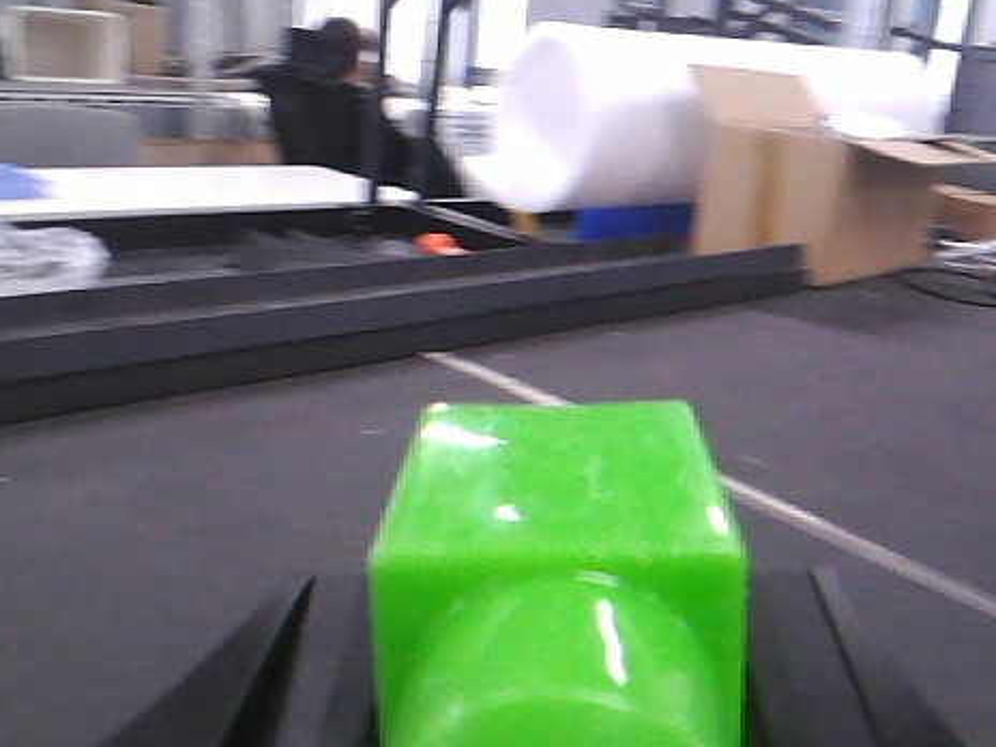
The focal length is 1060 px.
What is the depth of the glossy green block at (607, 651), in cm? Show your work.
Real size ≈ 3.6 cm
Edge pixels: (376, 651), (743, 651)
Size in the image = 743 − 376 = 367 px
Depth = focal length × real size ÷ size in the image = 1060 × 3.6 ÷ 367 = 10.4 cm
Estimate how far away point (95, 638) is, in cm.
65.4
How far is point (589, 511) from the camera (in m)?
0.11
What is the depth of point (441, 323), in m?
1.32
